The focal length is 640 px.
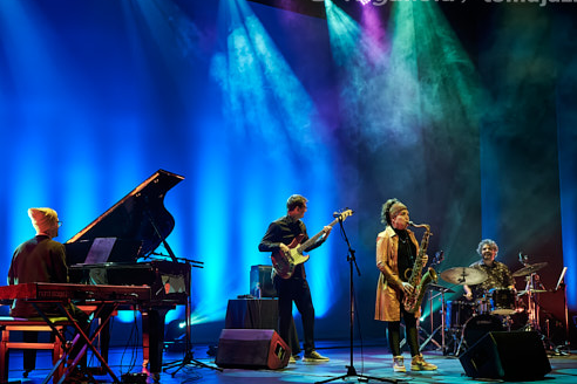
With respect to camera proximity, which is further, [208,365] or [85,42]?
[85,42]

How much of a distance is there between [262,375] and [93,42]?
5.99 m

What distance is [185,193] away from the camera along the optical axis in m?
9.73

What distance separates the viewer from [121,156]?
366 inches

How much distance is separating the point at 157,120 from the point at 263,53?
2332 mm

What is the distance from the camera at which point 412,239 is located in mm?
5613

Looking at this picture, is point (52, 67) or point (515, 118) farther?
point (515, 118)

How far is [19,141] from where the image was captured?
852cm

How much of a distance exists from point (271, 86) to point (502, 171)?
4118 millimetres

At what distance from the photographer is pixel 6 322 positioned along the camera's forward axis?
498cm

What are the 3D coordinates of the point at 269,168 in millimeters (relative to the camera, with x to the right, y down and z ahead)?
(-321, -399, 10618)

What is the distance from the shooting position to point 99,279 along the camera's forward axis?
5.35m

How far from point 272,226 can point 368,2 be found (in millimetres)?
6775

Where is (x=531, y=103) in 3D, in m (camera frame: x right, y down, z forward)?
(3.96, -1.44, 10.37)

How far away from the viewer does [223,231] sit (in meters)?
9.98

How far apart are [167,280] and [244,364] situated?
120 centimetres

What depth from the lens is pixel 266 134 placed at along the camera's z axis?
35.2 feet

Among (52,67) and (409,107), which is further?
(409,107)

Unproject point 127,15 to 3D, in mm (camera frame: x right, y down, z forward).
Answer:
(-2426, -2654, 9695)

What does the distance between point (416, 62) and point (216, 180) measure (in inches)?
181

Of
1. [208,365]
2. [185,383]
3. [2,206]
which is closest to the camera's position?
[185,383]

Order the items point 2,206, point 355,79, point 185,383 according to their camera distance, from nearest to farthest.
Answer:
point 185,383 < point 2,206 < point 355,79

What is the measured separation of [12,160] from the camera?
8428mm
